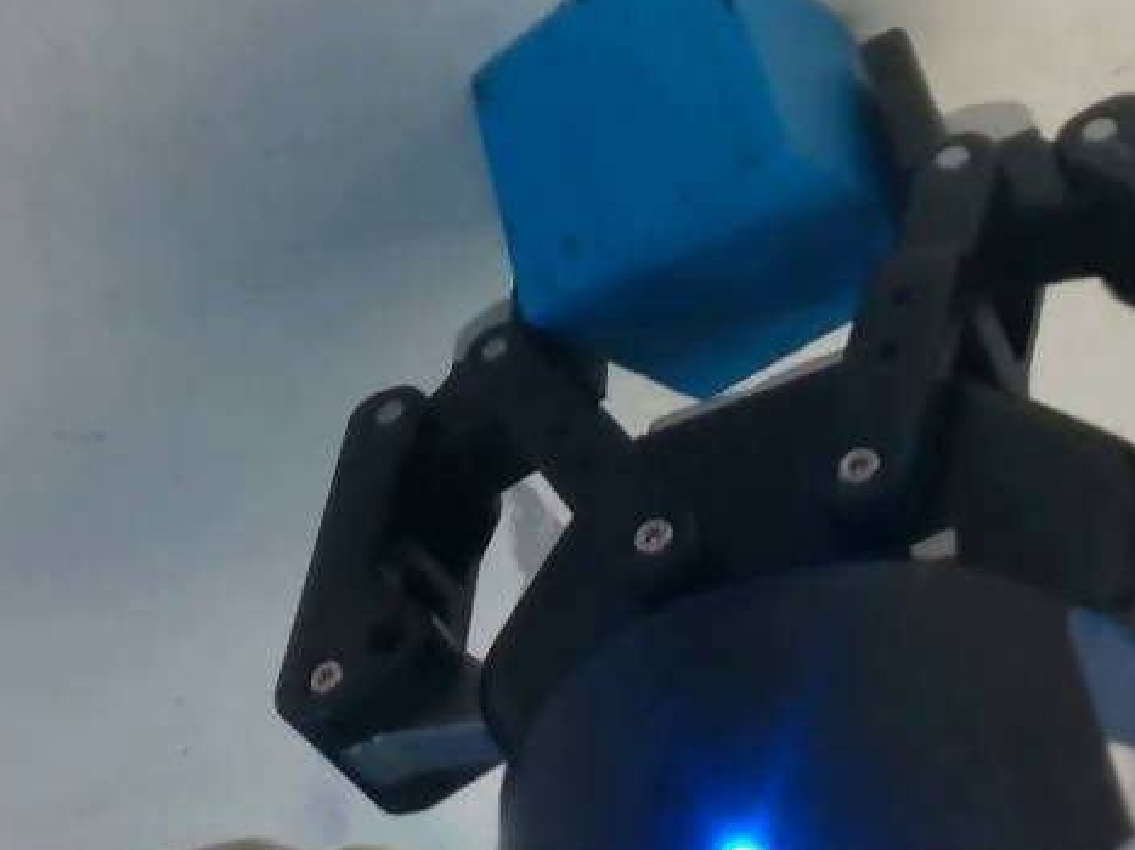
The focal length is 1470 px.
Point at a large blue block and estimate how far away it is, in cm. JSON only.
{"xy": [681, 149], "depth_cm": 19.5}
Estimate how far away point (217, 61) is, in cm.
22.8
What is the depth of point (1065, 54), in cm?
26.9
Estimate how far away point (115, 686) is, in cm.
43.3
